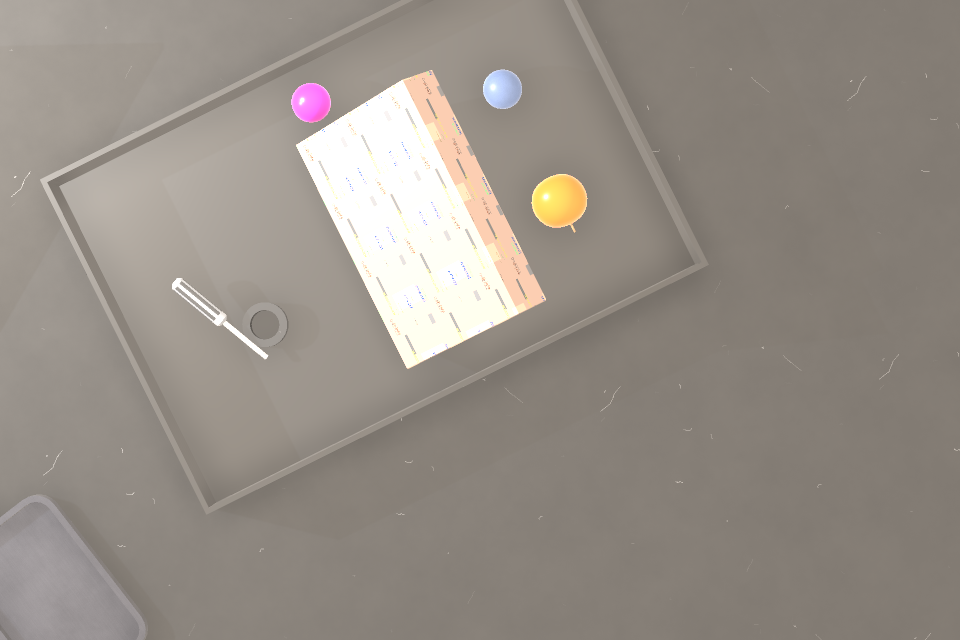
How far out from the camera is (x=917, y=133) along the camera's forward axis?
2545mm

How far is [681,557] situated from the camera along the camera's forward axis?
8.343ft

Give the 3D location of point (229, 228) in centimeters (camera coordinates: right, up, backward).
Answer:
(-27.6, 10.1, -254.0)

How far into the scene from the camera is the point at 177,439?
248.4 cm

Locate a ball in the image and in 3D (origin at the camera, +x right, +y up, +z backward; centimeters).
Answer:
(311, 102), at (-18.2, 23.5, -249.8)

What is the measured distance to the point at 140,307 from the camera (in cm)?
253.9

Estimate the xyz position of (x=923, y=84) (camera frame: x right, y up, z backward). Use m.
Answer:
(0.489, 0.260, -2.545)

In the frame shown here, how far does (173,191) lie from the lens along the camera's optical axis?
8.332 ft

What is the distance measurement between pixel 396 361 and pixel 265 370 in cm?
14.4

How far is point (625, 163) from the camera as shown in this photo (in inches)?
100.05

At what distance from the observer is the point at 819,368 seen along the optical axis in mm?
2544

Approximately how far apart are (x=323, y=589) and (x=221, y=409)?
22.8 cm

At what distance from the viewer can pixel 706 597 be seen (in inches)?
100.11

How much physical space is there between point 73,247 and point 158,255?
0.356 ft

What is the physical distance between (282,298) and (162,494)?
25.3cm
